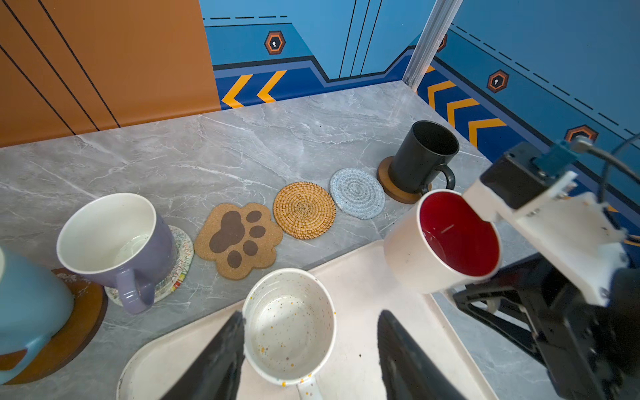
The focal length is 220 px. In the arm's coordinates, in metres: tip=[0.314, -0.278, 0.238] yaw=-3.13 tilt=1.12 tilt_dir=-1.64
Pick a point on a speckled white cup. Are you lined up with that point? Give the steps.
Speckled white cup: at (287, 309)
Where the gripper would land if it went straight down: (281, 360)
Error right in the image ≈ 0.004 m
Error up in the image ≈ 0.052 m
Image right, in the arm's axes = (cos(yaw), sin(yaw)) = (cos(-3.13), sin(-3.13)) = (-1.000, -0.012)
Image up, in the arm's axes = (-sin(yaw), cos(yaw)) = (0.012, -1.000)
Move = error right × image right + error up × image up = 0.004 × (-1.000, -0.012) + 0.052 × (0.012, -1.000) = (-0.003, -0.052) m
New position = tip + move = (0.314, -0.278) + (-0.003, -0.052) = (0.311, -0.330) m
Distance to move = √((-0.003)² + (-0.052)²) = 0.052 m
Lined up (within 0.02 m)? 0.052 ≥ 0.02, so no
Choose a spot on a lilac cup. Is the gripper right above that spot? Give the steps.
Lilac cup: at (116, 246)
Where the gripper would land if it went straight down: (281, 360)
Error right in the image ≈ -0.226 m
Error up in the image ≈ 0.118 m
Image right, in the arm's axes = (cos(yaw), sin(yaw)) = (cos(-3.13), sin(-3.13)) = (-1.000, -0.012)
Image up, in the arm's axes = (-sin(yaw), cos(yaw)) = (0.012, -1.000)
Move = error right × image right + error up × image up = -0.226 × (-1.000, -0.012) + 0.118 × (0.012, -1.000) = (0.227, -0.115) m
New position = tip + move = (0.314, -0.278) + (0.227, -0.115) = (0.541, -0.393) m
Distance to move = √(0.227² + (-0.115)²) = 0.254 m
Lined up (within 0.02 m)? 0.254 ≥ 0.02, so no
